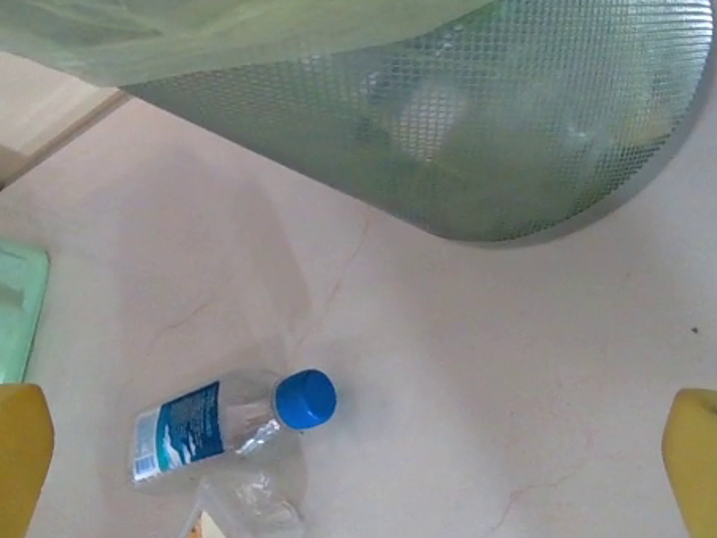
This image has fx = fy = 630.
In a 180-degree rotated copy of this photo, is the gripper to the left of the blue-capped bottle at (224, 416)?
Yes

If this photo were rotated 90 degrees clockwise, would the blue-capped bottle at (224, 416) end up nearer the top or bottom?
Top

